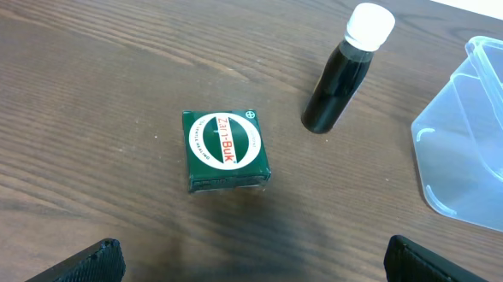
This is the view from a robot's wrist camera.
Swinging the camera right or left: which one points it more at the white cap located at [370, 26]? right
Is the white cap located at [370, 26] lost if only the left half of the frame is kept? yes
